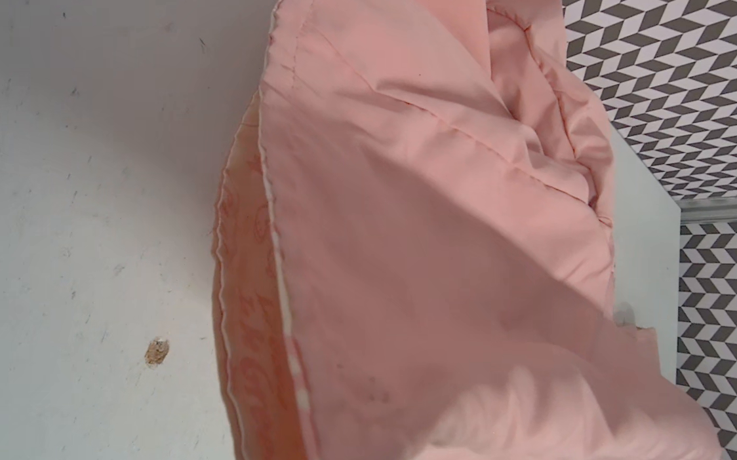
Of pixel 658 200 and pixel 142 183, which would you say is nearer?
pixel 142 183

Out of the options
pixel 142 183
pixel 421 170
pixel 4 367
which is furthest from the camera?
pixel 421 170

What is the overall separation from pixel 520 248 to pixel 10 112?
317mm

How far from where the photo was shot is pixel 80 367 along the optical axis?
0.668ft

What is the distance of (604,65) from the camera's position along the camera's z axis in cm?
55.1

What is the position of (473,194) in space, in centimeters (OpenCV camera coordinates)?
(7.4, -2.4, 31.2)

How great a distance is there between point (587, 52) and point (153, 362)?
1.820 ft

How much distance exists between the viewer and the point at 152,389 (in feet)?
0.737

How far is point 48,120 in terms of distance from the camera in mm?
196

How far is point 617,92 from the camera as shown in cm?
59.3

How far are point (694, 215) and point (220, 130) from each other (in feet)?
3.052

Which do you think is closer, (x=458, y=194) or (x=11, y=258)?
(x=11, y=258)

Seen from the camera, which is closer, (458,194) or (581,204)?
(458,194)

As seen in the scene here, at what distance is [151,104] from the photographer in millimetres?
229

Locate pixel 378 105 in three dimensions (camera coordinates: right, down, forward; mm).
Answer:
(7, -71, 267)

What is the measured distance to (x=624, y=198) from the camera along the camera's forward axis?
0.655 meters

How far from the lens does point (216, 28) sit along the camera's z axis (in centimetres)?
25.6

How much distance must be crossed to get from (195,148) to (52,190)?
73 millimetres

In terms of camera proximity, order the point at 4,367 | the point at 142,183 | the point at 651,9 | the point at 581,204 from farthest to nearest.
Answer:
1. the point at 651,9
2. the point at 581,204
3. the point at 142,183
4. the point at 4,367

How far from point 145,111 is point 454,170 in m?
0.194

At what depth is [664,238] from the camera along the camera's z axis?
757 mm

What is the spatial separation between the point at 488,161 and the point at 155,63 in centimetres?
22.6

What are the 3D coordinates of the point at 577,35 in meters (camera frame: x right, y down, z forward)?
(0.242, -0.213, 0.511)
